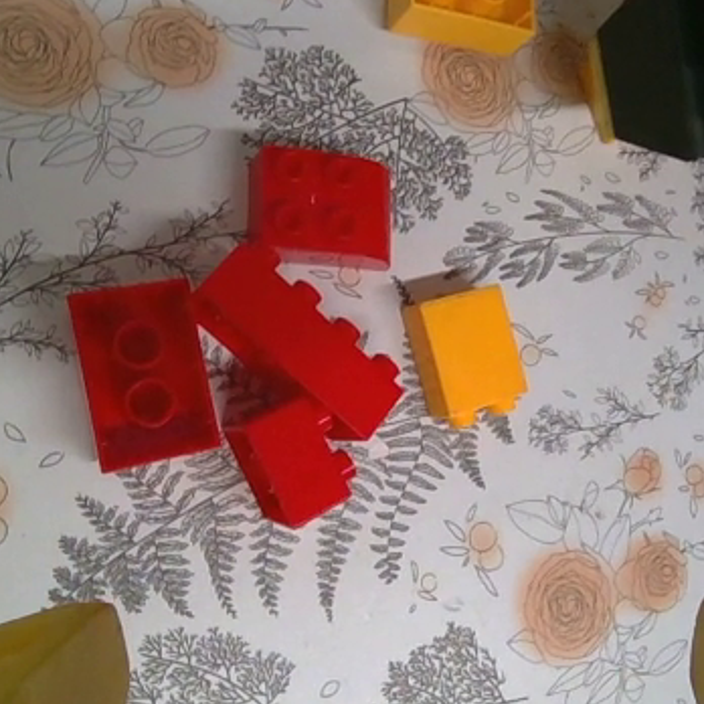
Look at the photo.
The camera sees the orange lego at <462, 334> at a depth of 25.8 cm.
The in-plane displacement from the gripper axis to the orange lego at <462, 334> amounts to 1.9 cm right and 3.8 cm down.
